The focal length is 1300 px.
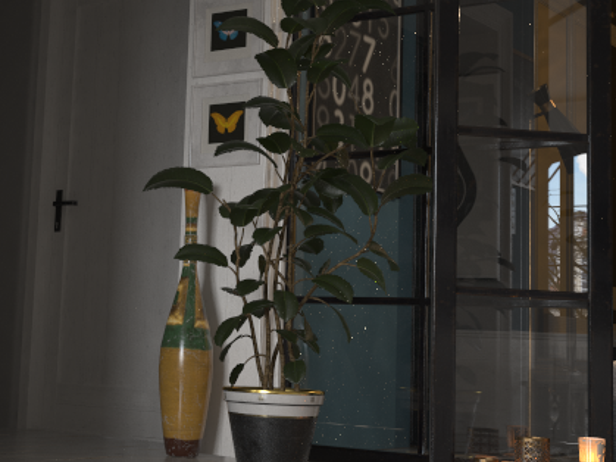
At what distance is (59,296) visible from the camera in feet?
20.7

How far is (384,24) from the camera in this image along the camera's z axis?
17.2 feet

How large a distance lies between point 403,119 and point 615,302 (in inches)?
103

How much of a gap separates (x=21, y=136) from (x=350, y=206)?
201 cm

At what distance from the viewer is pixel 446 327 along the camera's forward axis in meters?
4.52

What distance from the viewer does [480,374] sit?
4543mm

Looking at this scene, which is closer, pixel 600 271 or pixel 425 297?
pixel 600 271

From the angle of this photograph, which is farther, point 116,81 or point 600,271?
point 116,81

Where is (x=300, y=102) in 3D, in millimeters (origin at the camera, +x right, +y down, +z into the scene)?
(-32, -537, 5434)

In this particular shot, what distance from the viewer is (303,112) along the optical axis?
5.42 metres

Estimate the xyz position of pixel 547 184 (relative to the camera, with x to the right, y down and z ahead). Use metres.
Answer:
(0.83, -0.16, 4.66)

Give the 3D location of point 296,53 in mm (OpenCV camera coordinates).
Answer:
(-44, -661, 4850)

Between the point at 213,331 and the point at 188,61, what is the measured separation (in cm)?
117

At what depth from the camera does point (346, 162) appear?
16.4 feet

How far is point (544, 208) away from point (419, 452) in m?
1.05

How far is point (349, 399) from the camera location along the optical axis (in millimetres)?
5186

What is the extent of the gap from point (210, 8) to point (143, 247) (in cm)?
123

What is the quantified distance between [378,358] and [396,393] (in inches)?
6.0

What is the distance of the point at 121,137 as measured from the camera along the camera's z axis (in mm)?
6224

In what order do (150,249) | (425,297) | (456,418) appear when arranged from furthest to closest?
(150,249) → (425,297) → (456,418)

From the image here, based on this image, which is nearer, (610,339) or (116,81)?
(610,339)

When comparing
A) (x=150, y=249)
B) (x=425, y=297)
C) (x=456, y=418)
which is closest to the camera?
(x=456, y=418)

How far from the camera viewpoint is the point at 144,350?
603cm
